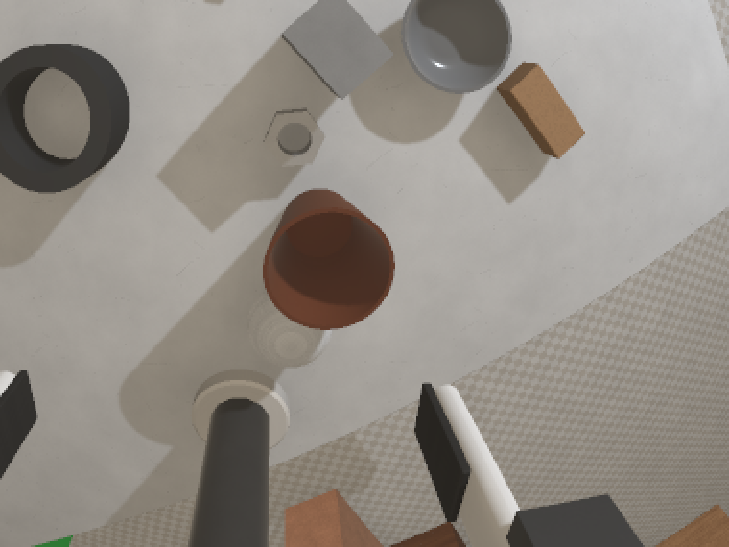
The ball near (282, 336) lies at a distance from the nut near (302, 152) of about 13.5 centimetres.
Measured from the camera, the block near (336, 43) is 30.5 centimetres away.
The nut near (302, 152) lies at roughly 38.4 centimetres from the camera.
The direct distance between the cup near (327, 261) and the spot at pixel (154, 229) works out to 14.1 centimetres.
